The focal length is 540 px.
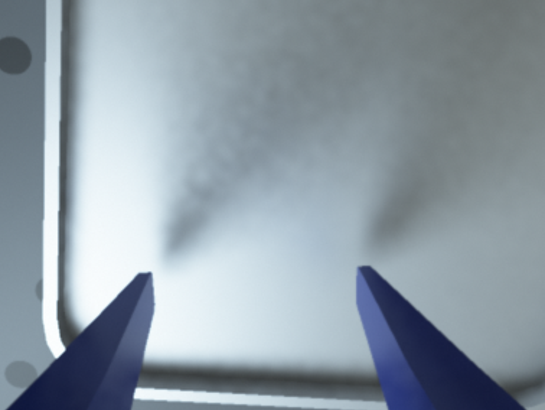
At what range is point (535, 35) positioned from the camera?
160 mm

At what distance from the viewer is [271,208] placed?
0.567ft

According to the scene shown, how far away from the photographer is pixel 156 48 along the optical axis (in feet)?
0.50

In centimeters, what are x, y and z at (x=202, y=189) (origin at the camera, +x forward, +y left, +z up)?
(16.8, 2.2, 0.5)

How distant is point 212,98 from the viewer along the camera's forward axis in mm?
158

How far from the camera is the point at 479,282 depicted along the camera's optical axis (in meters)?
0.19

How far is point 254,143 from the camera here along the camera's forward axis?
164mm

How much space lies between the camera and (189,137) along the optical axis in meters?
0.16

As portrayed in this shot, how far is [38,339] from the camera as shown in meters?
0.19

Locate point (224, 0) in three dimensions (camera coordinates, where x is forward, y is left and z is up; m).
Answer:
(0.148, 0.014, 0.058)

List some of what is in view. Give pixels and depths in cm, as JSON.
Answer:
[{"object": "tray", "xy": [364, 78], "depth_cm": 16.0}]
